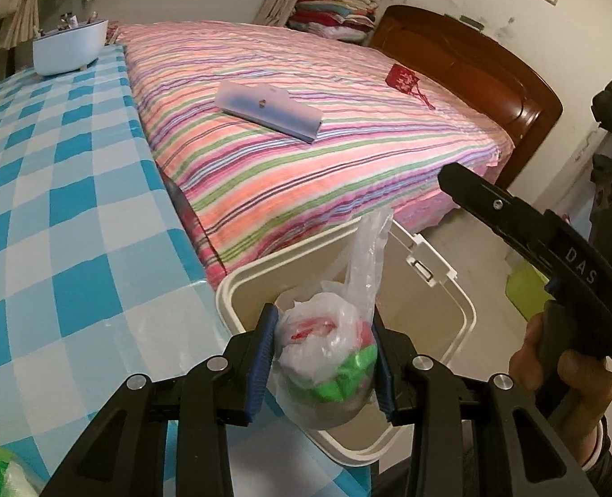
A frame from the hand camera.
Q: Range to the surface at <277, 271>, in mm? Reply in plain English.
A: The camera is separated from the surface at <277, 271> by 229 millimeters.
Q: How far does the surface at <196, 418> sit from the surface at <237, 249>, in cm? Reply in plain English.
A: The direct distance between the surface at <237, 249> and the surface at <196, 418> works out to 21.8 centimeters.
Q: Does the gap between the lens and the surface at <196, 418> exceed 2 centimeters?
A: Yep
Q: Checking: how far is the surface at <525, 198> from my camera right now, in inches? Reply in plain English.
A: The camera is separated from the surface at <525, 198> by 62.3 inches.
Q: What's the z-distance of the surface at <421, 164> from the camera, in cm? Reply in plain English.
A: The surface at <421, 164> has a depth from the camera of 51.1 centimeters.
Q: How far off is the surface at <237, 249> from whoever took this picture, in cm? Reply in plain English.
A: The depth of the surface at <237, 249> is 26.5 centimeters.
